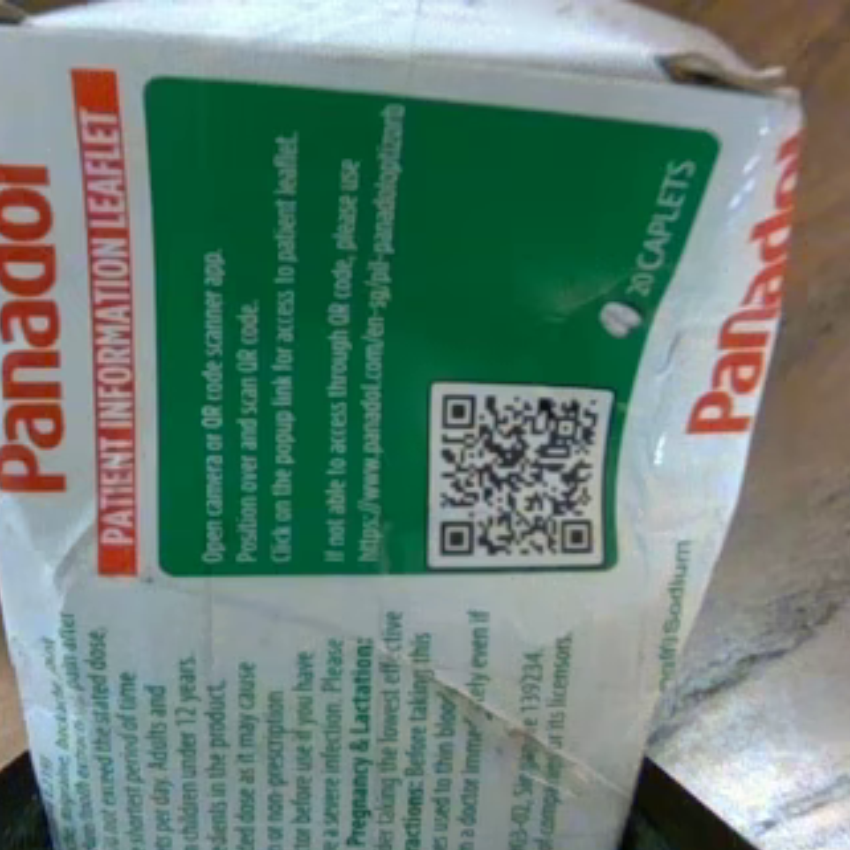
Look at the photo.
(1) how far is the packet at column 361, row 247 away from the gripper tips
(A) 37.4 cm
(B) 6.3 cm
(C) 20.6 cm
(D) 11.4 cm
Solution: B
